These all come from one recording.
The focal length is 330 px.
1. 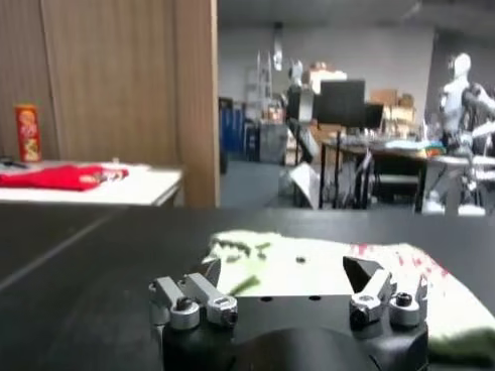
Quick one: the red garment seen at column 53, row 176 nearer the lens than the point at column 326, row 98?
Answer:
yes
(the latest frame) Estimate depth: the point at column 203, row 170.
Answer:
about 1.24 metres
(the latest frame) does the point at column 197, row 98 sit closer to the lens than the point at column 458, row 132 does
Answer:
yes
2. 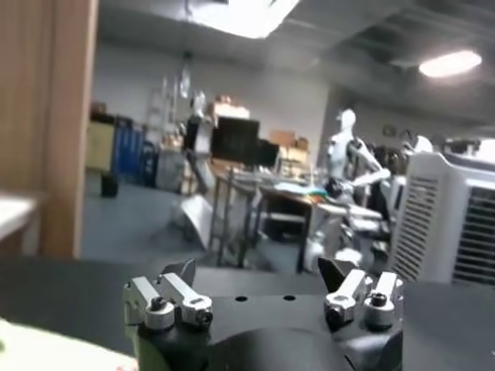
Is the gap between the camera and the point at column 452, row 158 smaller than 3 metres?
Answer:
yes
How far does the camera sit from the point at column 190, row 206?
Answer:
about 3.38 metres
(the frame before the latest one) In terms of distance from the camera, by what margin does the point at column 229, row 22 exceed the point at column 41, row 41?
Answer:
about 6.07 metres
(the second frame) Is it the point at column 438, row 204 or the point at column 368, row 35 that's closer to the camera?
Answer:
the point at column 438, row 204
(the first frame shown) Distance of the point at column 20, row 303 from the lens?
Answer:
about 0.37 metres
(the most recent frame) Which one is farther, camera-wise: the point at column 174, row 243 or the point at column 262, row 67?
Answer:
the point at column 262, row 67
